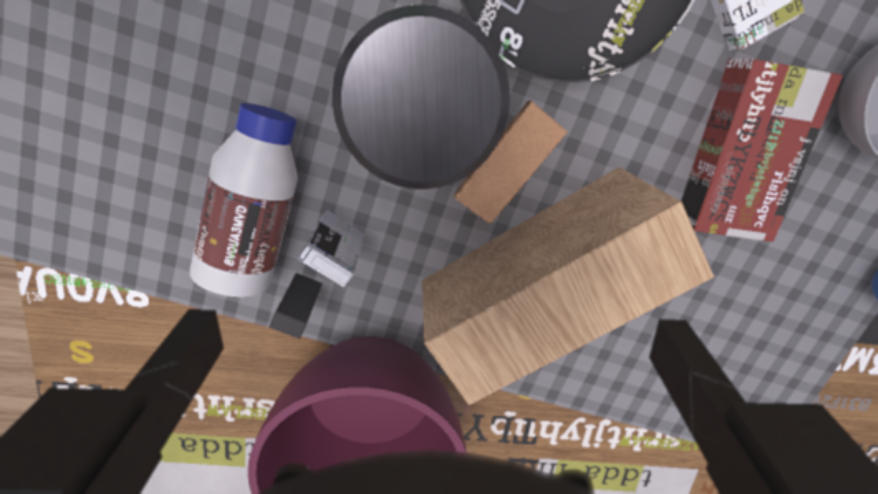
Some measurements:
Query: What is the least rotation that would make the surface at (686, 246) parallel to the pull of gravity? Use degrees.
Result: 90
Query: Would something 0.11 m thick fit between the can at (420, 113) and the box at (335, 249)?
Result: nope
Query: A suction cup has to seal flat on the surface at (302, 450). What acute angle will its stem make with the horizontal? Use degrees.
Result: 15
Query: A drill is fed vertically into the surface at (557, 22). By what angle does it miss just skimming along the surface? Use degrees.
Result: 67
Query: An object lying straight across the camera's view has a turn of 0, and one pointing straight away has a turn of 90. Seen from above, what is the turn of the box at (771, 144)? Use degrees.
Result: 81
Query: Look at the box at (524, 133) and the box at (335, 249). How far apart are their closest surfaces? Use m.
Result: 0.06
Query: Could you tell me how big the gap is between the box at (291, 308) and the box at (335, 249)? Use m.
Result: 0.04
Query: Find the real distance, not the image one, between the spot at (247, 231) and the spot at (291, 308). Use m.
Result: 0.05
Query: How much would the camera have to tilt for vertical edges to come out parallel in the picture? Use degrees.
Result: 69
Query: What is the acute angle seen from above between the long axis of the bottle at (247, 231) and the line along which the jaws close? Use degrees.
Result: 72
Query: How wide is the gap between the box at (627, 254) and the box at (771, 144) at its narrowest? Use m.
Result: 0.02
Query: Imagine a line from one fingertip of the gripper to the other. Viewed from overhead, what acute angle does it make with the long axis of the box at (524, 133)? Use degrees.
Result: 53
